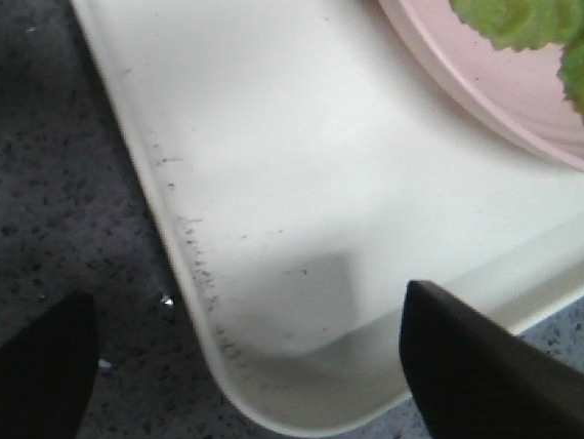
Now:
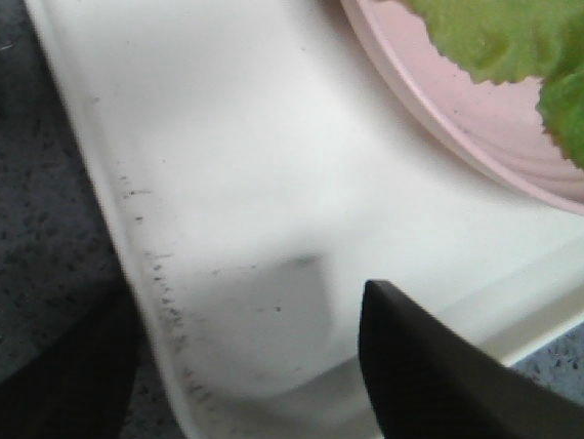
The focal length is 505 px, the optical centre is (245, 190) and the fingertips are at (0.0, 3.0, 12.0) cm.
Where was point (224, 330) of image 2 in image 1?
[253, 292]
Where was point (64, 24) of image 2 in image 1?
out of view
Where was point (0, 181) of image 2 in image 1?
[40, 149]
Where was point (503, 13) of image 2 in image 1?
out of view
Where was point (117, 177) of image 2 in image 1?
[150, 145]
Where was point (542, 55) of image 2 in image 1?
[563, 22]
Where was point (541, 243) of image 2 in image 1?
[560, 212]
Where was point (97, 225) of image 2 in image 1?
[132, 191]
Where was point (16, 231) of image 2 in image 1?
[57, 198]
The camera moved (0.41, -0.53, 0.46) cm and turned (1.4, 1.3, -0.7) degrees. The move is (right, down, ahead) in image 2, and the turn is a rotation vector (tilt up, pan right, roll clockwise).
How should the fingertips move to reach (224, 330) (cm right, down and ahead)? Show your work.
Match in image 1: (253, 292)
Lens distortion: small
With the camera's turn undone = (253, 292) rotated by (-1.4, -1.3, 0.7) degrees = (240, 305)
Shift in y = 305 - 330 = -25 px
Pixels from centre = 305 - 190 = 115 px
Depth = (focal length · move down - pixels from centre · move ahead) / shift = (505 · (-0.53) - 115 · 0.46) / (-25) = (-267.65 - 52.9) / (-25) = -320.55 / (-25) = 12.8 cm
Right of the camera = (x - centre x) · depth / focal length = (224 - 245) · 12.8 / 505 = -0.5 cm
Down from the camera = (y - centre y) · depth / focal length = (330 - 190) · 12.8 / 505 = 3.5 cm
From the fingertips = (right, down, depth) - fingertips = (-0.5, 3.5, 12.8) - (0.0, 3.0, 12.0) = (-0.5, 0.5, 0.8) cm
Between the fingers? maybe
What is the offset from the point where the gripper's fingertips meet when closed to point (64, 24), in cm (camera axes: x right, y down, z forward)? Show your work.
Match in image 1: out of view, so can't triangulate
Estimated depth ≈ 12.2 cm
Right of the camera = (x - centre x) · depth / focal length = (64 - 245) · 12.2 / 505 = -4.4 cm
Down from the camera = (y - centre y) · depth / focal length = (24 - 190) · 12.2 / 505 = -4.0 cm
From the fingertips = (right, down, depth) - fingertips = (-4.4, -4.0, 12.2) - (0.0, 3.0, 12.0) = (-4.4, -7.0, 0.2) cm
Between the fingers? no
